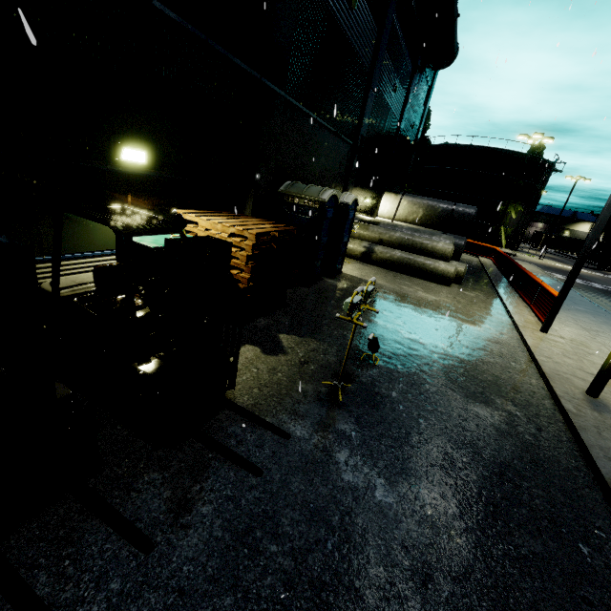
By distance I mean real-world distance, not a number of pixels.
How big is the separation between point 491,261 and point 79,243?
28.2 metres

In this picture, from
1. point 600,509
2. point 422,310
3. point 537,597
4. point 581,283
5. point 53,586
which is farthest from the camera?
point 581,283

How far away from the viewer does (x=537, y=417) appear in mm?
5332

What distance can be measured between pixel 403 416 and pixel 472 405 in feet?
5.07

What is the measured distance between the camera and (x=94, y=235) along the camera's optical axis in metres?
5.47

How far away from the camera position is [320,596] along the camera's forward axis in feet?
7.88

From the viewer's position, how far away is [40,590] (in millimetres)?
2127

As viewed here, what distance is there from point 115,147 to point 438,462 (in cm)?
684

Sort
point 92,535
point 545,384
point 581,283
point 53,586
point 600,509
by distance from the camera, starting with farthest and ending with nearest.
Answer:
1. point 581,283
2. point 545,384
3. point 600,509
4. point 92,535
5. point 53,586

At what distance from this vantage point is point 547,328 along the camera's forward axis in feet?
31.1

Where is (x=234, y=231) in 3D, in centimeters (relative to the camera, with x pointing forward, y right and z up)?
(594, -138, 144)

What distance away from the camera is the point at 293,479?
3.30 m

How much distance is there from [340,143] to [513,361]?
1087cm

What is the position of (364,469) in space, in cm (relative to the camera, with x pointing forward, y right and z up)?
(361, 69, -193)

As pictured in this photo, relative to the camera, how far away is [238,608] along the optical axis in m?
2.24

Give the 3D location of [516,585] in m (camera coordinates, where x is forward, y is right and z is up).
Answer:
(2.75, 1.89, -2.52)

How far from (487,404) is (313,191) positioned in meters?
6.91

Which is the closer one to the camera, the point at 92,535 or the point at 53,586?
the point at 53,586

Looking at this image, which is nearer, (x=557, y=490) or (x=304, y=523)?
(x=304, y=523)

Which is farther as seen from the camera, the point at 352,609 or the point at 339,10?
the point at 339,10

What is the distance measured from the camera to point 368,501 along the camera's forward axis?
10.6 ft

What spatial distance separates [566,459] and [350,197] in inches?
344

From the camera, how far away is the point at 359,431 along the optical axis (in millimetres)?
4184
